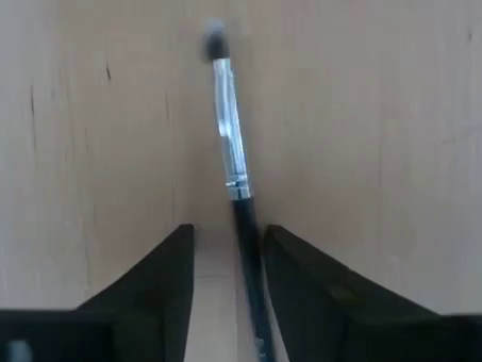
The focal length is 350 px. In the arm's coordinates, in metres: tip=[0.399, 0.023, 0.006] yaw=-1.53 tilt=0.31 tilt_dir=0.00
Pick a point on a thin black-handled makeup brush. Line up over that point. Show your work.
Thin black-handled makeup brush: pixel (230, 160)
Spot straight below the gripper: (226, 249)
Gap right in the picture ~ 0.000 m
Gap up in the picture ~ 0.028 m
Picture right, in the arm's axes = (cos(yaw), sin(yaw)) = (cos(-1.53), sin(-1.53)) = (0.041, -0.999)
Picture up, in the arm's axes = (-sin(yaw), cos(yaw)) = (0.999, 0.041)
Move = gap right * picture right + gap up * picture up = 0.000 * (0.041, -0.999) + 0.028 * (0.999, 0.041) = (0.028, 0.001) m
Target = tip + move = (0.399, 0.023) + (0.028, 0.001) = (0.427, 0.024) m
Length of the move = sqrt(0.028**2 + 0.001**2) = 0.028 m
Lined up already (within 0.02 m)? 0.028 >= 0.02, so no
